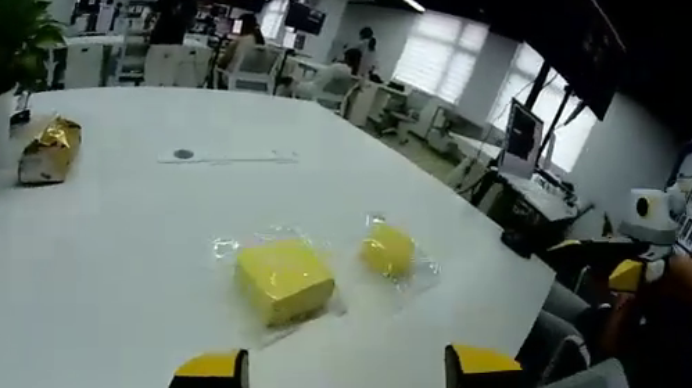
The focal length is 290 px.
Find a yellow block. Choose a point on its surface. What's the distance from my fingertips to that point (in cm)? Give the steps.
Where the fingertips would meet: pixel (342, 328), depth ~ 12.4 cm
Yellow block: pixel (284, 280), depth ~ 27.7 cm
Forward = object depth - fingertip depth = 27.7 - 12.4 = 15.3 cm
Right of the fingertips ~ -5.9 cm
Down from the fingertips ~ 1.3 cm
Distance = sqrt(forward**2 + right**2 + down**2) = sqrt(15.3**2 + (-5.9)**2 + 1.3**2) = 16.4 cm
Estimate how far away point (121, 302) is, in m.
0.214
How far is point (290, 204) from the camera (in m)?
0.474
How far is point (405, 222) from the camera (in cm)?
56.4
